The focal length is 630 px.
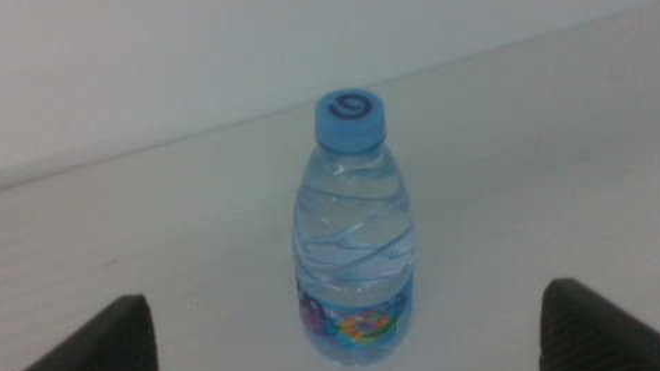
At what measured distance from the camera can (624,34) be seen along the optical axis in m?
0.705

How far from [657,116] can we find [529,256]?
0.229m

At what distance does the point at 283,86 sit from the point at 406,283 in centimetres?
27.4

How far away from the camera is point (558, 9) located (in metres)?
0.630

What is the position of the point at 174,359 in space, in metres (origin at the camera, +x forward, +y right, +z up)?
(0.400, -0.097, -0.108)

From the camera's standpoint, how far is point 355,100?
290 mm

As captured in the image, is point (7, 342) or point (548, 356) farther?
point (7, 342)

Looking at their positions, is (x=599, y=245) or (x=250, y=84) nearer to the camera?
(x=599, y=245)

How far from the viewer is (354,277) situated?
1.050 feet

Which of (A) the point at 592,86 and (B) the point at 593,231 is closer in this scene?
(B) the point at 593,231

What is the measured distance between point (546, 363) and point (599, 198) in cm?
41.8

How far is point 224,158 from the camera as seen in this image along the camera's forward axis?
1.845 ft

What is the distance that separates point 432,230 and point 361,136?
0.700 feet

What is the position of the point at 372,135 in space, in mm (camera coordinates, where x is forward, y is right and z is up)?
(287, 19, 23)

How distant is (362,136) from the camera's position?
0.936ft

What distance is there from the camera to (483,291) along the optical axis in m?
0.431

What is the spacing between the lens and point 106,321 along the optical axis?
104 mm

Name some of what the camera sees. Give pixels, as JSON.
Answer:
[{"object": "water bottle", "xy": [355, 248]}]
